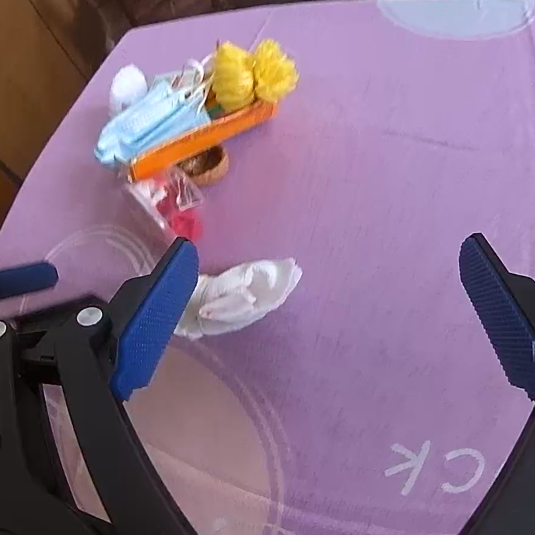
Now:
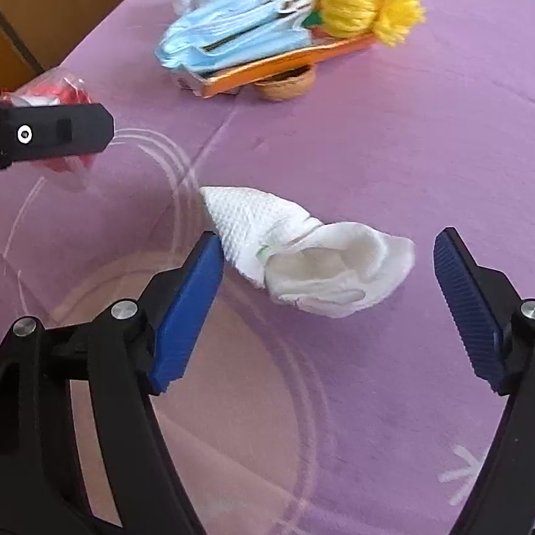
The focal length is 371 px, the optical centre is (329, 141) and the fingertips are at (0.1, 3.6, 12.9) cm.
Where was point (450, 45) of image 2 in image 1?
[344, 106]
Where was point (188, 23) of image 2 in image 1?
[116, 123]
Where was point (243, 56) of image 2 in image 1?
[158, 141]
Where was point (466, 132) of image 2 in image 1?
[361, 186]
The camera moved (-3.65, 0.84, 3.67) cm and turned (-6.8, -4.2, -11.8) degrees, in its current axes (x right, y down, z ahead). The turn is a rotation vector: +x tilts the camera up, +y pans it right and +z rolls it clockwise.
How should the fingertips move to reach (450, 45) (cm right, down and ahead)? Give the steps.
Match in image 1: (344, 106)
Lens distortion: too large to triangulate
Depth by eye: about 20.8 cm
Right of the camera: about 7.2 cm
Down from the camera: about -5.7 cm
Offset = (right, down, depth) - fingertips = (7.2, -5.7, 20.8) - (0.1, 3.6, 12.9) = (7.1, -9.3, 7.9) cm
Between the fingers? no
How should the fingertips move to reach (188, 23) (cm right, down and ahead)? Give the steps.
Match in image 1: (116, 123)
Lens distortion: too large to triangulate
Depth by eye: about 15.5 cm
Right of the camera: about -6.5 cm
Down from the camera: about -5.4 cm
Offset = (right, down, depth) - fingertips = (-6.5, -5.4, 15.5) - (0.1, 3.6, 12.9) = (-6.6, -9.0, 2.6) cm
Between the fingers? no
